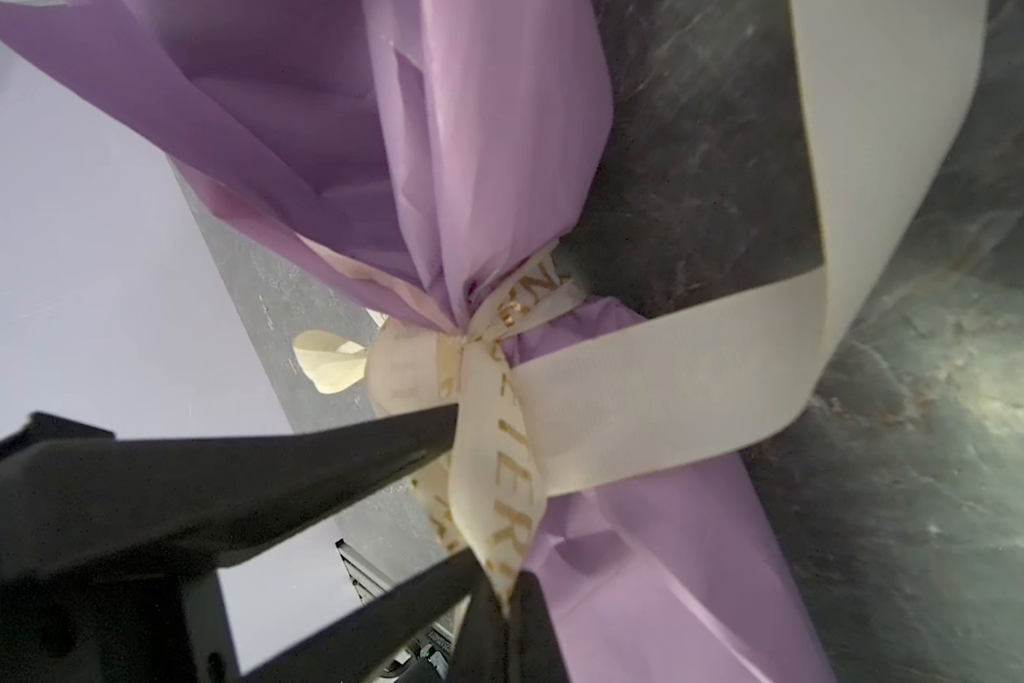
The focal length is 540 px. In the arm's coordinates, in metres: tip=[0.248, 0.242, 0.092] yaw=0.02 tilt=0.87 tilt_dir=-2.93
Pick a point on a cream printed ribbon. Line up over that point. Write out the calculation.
Cream printed ribbon: at (561, 418)
Spot straight below the gripper: (595, 512)
Offset right in the picture ≈ -0.012 m
Offset up in the picture ≈ 0.016 m
Picture right, in the arm's axes = (cos(yaw), sin(yaw)) = (cos(0.02), sin(0.02)) = (1.000, 0.020)
Picture up, in the arm's axes = (-sin(yaw), cos(yaw)) = (-0.020, 1.000)
Move = offset right · picture right + offset up · picture up = -0.012 · (1.000, 0.020) + 0.016 · (-0.020, 1.000) = (-0.012, 0.016) m
New position = tip + move = (0.248, 0.242) + (-0.012, 0.016) = (0.236, 0.258) m
Distance to move = √((-0.012)² + 0.016²) = 0.02000 m
Lined up before the move (within 0.02 m)? 0.02000 ≥ 0.02, so no
